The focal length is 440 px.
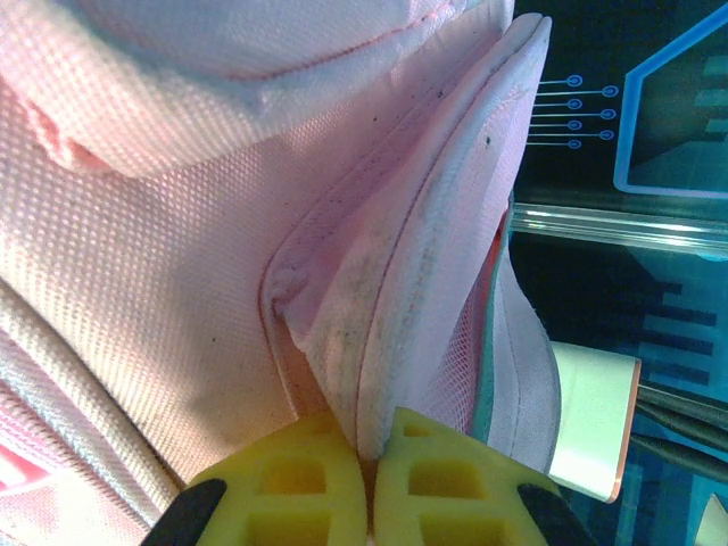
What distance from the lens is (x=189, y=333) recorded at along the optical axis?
2.91 inches

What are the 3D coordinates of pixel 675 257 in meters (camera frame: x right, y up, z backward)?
(0.479, 0.023, -0.675)

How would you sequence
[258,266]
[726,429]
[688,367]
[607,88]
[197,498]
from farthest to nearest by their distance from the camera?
[688,367] > [607,88] > [726,429] > [258,266] > [197,498]

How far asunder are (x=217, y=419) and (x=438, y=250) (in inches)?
2.01

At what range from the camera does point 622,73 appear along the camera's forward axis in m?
0.497

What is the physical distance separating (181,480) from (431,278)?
0.202ft

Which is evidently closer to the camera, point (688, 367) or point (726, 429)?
point (726, 429)

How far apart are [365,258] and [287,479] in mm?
38

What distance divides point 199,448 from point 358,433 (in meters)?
0.033

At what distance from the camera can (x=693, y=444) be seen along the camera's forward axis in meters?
0.440

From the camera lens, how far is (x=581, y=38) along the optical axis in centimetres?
47.8

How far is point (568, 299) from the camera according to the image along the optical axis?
712 millimetres

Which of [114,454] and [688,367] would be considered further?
[688,367]

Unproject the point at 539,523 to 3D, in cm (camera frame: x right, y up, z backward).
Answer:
(2.2, -3.1, -5.4)

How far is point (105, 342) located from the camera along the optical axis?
0.066 m

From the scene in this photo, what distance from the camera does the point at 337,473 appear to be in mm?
65

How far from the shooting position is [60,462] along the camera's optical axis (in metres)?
0.069

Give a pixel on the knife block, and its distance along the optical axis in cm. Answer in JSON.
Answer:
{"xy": [586, 421], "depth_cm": 40.1}
